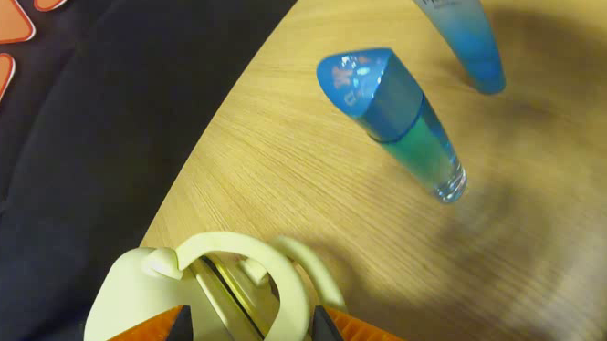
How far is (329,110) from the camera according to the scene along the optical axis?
1.247 ft

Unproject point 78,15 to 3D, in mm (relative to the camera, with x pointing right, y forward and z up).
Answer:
(-427, 377, 374)

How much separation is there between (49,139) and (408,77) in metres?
0.65

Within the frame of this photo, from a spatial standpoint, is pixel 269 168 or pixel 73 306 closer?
pixel 269 168

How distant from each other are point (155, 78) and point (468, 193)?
611mm

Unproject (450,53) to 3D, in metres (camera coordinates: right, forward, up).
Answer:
(0.174, 0.279, 0.150)

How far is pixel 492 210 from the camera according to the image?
0.19 meters

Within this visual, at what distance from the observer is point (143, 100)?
1.797 ft

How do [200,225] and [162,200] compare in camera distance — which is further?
[162,200]

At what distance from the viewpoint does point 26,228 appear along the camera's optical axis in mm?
445

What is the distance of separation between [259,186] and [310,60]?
0.26 m

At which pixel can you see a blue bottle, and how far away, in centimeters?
(396, 121), 12.8 centimeters

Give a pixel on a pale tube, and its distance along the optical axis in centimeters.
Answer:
(460, 26), 16.8 centimeters

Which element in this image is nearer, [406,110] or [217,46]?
[406,110]

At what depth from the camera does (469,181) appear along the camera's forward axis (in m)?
0.21

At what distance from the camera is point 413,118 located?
0.430 ft

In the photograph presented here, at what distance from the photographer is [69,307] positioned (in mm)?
575

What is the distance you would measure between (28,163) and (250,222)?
1.700ft

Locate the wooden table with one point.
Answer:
[560,236]

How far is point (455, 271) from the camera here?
0.19 meters
